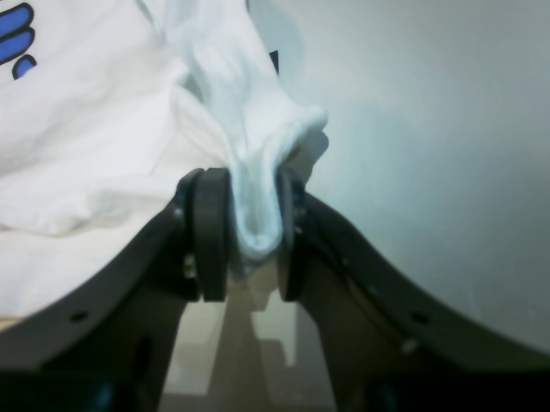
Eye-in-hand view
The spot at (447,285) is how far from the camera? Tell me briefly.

About 155 mm from the camera.

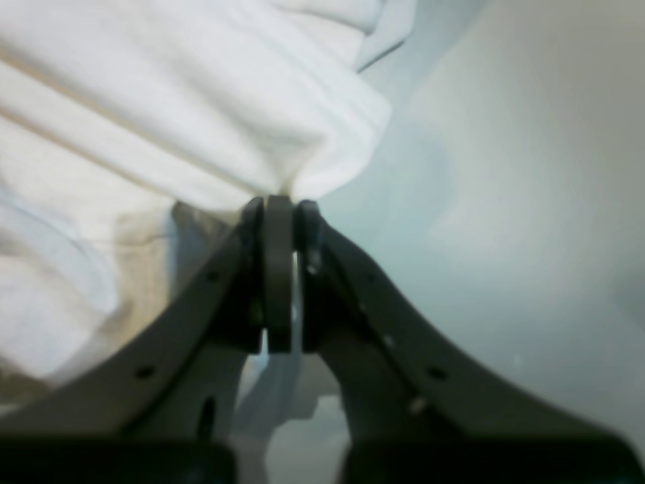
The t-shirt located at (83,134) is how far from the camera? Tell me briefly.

About 124 mm from the camera.

